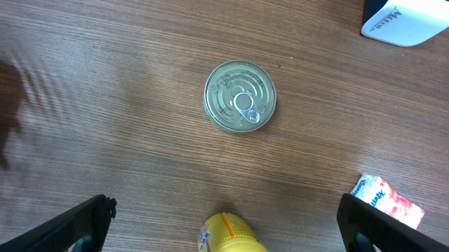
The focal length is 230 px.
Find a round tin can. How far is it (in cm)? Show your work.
Pixel: (239, 99)
Edges: (203, 96), (276, 96)
Size in the image = 276 − 203 = 73 px
Real size ≈ 7.5 cm
Depth = focal length × real size ÷ size in the image = 230 × 7.5 ÷ 73 = 23.6 cm
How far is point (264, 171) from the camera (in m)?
0.264
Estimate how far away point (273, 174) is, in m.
0.265
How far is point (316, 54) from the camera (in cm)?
28.9
